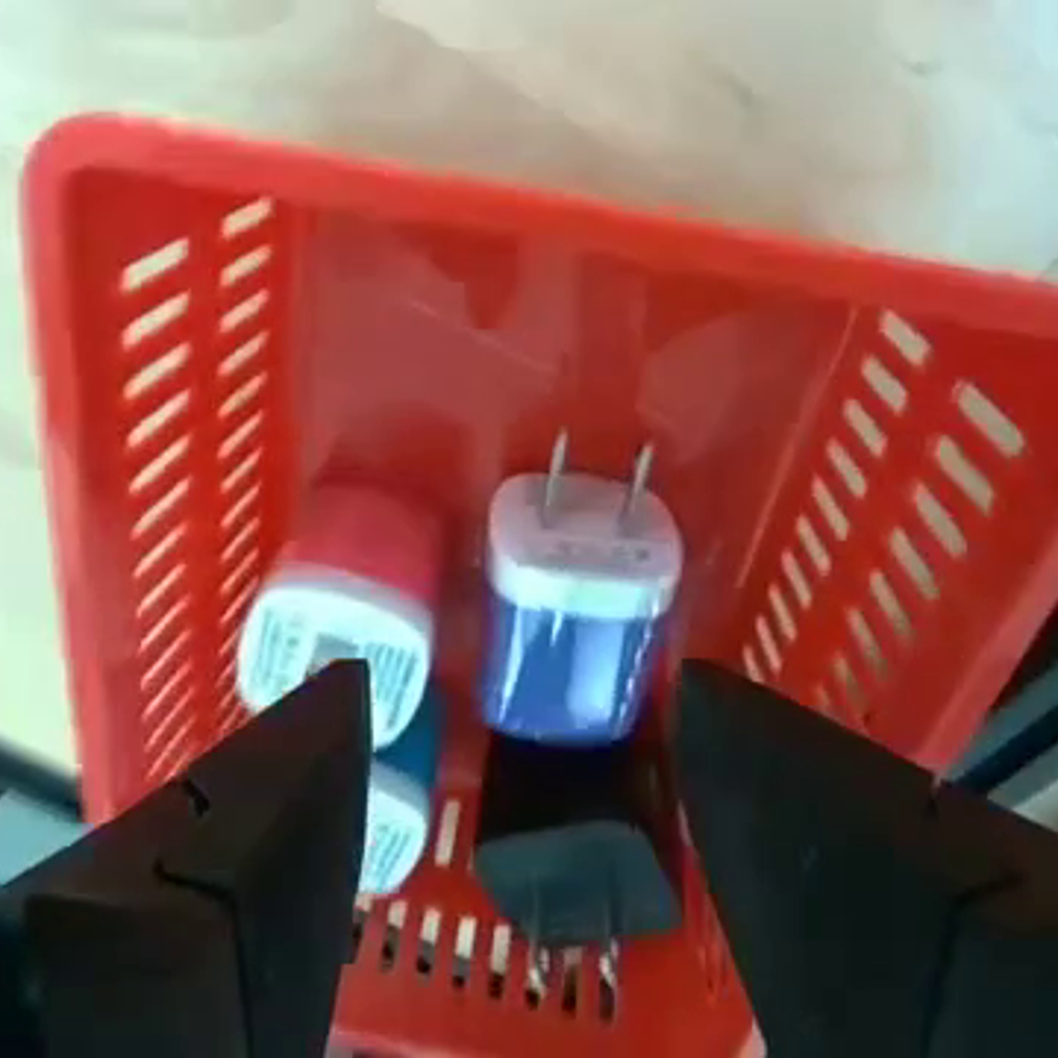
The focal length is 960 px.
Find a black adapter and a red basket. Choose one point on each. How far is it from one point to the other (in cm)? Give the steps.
Black adapter: at (571, 865), depth ~ 16.1 cm
Red basket: at (321, 312), depth ~ 15.4 cm
Difference across the image ~ 10.0 cm
Depth difference = 16.1 - 15.4 = 0.7 cm
Straight-line distance = sqrt(difference across the image**2 + depth difference**2) = sqrt(10.0**2 + 0.7**2) = 10.0 cm
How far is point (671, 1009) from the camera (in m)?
0.169
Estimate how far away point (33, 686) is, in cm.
21.7
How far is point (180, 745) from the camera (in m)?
0.161
